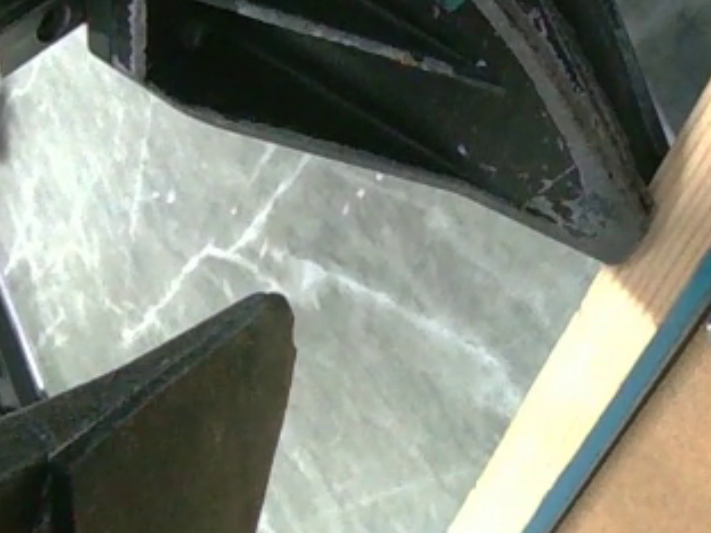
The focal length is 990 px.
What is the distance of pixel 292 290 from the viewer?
299 millimetres

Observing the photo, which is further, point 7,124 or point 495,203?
point 7,124

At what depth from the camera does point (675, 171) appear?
0.146 m

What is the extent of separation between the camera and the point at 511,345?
0.216m

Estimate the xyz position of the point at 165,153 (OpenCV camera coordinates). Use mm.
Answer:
(-64, -40, 361)

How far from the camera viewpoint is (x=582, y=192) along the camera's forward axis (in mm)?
146

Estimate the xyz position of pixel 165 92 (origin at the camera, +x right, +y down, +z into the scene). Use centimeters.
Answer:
(-2.8, -2.7, 15.6)

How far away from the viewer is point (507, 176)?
0.500 feet

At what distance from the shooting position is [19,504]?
0.083 m

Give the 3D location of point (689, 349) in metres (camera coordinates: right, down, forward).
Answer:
(0.055, 0.014, 0.158)

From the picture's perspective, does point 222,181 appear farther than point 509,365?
Yes

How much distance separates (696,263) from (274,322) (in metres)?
0.064

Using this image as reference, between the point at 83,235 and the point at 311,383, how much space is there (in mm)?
193

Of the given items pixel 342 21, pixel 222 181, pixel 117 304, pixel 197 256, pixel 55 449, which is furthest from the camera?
pixel 117 304

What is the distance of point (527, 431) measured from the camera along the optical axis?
0.628ft

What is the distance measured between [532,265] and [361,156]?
0.062 meters

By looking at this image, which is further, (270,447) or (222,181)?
(222,181)

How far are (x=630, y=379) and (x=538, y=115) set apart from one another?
0.175ft

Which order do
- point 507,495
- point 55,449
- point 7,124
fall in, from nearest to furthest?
point 55,449
point 507,495
point 7,124

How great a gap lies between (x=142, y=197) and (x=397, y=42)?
26.2cm

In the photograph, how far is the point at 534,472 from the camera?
0.192m

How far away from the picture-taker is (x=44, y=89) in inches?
18.37

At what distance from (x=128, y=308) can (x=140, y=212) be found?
0.049m
